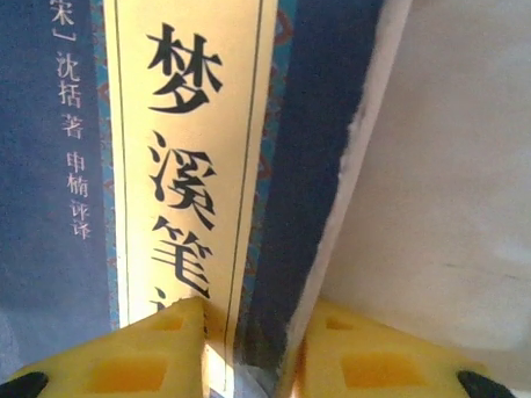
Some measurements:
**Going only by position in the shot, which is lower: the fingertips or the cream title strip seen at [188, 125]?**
the fingertips

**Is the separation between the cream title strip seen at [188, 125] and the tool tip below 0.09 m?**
yes

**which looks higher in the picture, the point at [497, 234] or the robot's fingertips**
the point at [497, 234]

